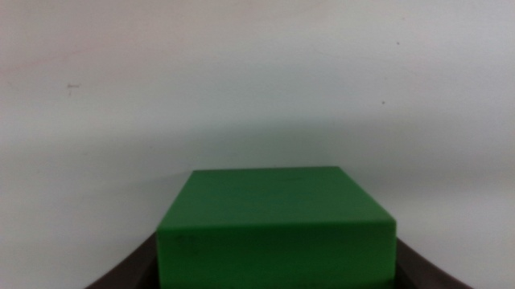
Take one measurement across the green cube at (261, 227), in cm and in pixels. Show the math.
Actual size ≈ 5.3 cm
Edges: (158, 227), (395, 227)
Size in pixels = 395 - 158 = 237 px
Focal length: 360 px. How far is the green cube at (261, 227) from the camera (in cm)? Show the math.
Depth = focal length · actual size / size in pixels = 360 · 5.3 / 237 = 8.1 cm
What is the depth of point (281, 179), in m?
0.12
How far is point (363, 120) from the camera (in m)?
0.13
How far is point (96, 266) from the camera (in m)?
0.14
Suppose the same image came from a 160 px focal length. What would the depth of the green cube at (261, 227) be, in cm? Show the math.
Depth = focal length · actual size / size in pixels = 160 · 5.3 / 237 = 3.6 cm
